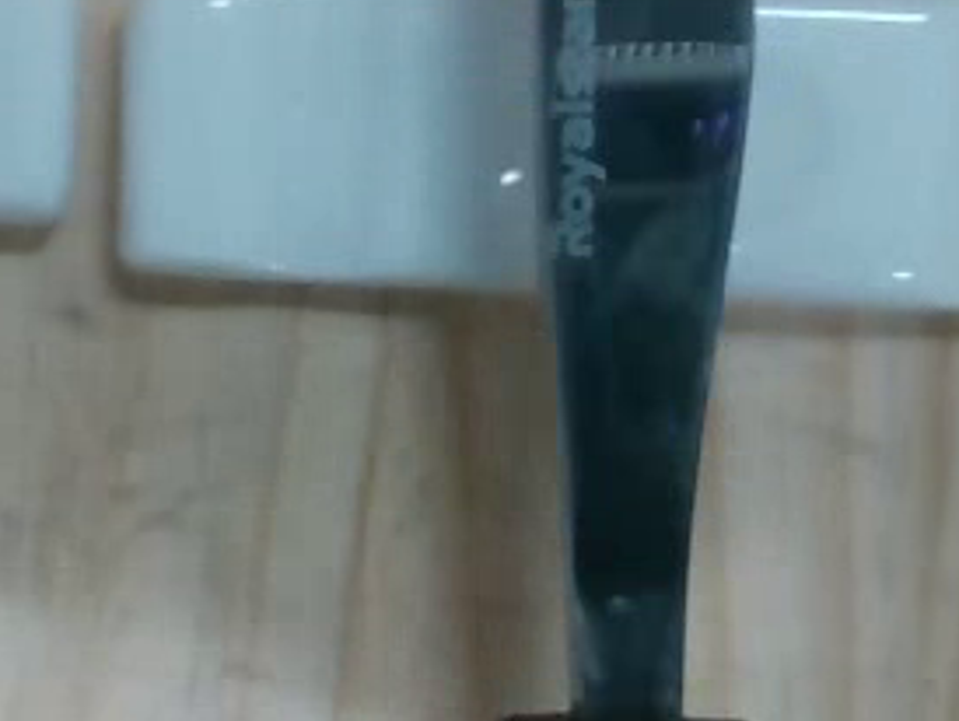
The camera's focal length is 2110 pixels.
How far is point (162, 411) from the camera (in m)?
0.240
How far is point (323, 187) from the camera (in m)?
0.229
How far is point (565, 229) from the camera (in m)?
0.177
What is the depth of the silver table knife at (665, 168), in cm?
17.2
